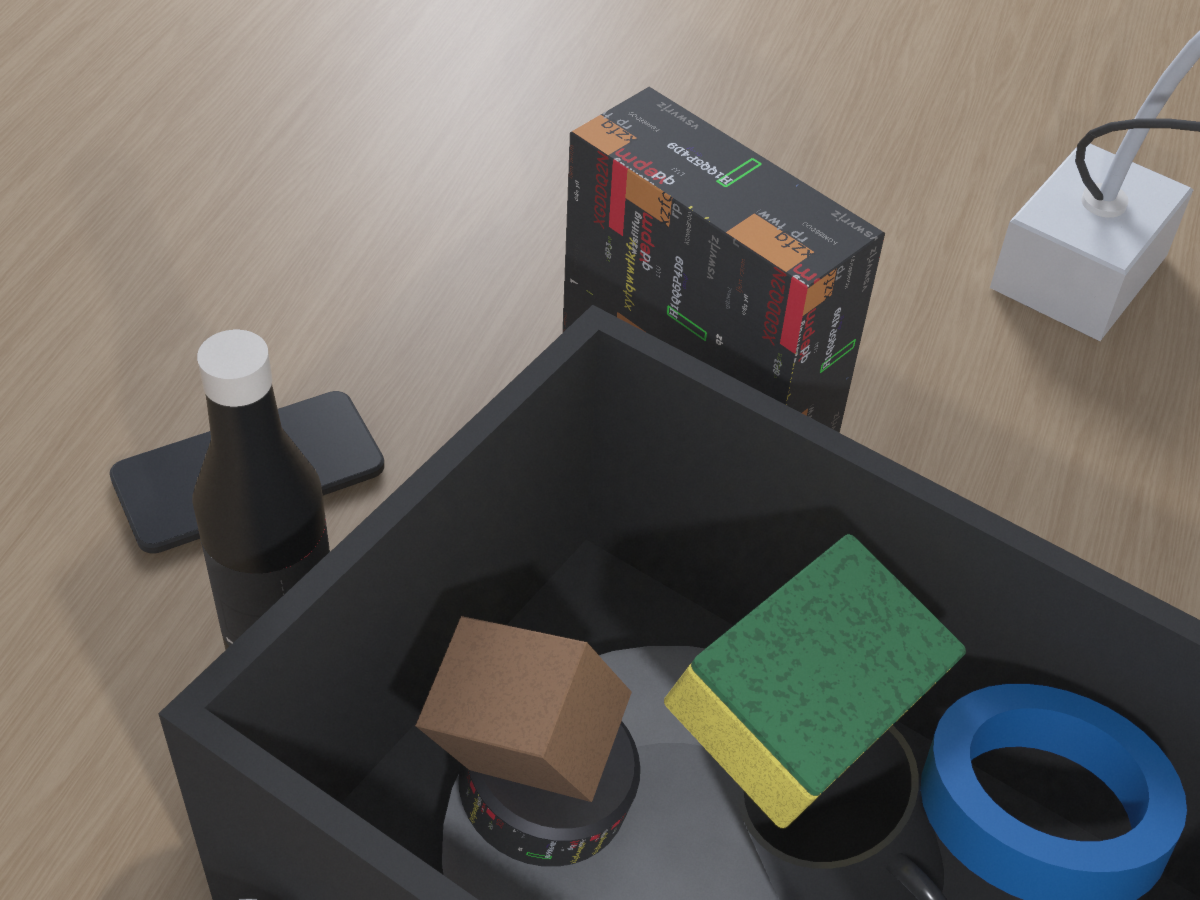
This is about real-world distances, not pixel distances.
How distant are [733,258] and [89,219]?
0.499 metres

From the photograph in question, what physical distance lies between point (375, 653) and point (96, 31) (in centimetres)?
69.1

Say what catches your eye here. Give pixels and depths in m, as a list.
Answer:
- box [717, 253]: 0.833 m

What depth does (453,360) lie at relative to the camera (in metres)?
1.028

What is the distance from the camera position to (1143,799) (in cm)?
69.4

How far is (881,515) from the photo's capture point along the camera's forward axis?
76.8cm

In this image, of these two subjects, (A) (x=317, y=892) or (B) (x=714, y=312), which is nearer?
(A) (x=317, y=892)

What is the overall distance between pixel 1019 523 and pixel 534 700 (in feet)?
1.242

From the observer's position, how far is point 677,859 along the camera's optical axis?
2.618 ft

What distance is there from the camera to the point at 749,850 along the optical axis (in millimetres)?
803

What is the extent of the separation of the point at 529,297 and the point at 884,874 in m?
0.493

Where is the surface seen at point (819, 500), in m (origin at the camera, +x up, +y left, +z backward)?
(-0.024, -0.106, -0.788)

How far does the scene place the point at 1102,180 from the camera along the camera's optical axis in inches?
42.44

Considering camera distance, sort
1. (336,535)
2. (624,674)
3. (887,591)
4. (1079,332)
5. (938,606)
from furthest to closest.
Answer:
(1079,332) > (336,535) > (624,674) > (938,606) > (887,591)

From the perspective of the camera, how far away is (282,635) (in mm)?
681

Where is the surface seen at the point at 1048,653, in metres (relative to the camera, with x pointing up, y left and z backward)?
(-0.094, -0.208, -0.757)

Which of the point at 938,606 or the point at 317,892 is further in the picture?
the point at 938,606

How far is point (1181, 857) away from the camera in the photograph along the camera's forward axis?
0.791 meters
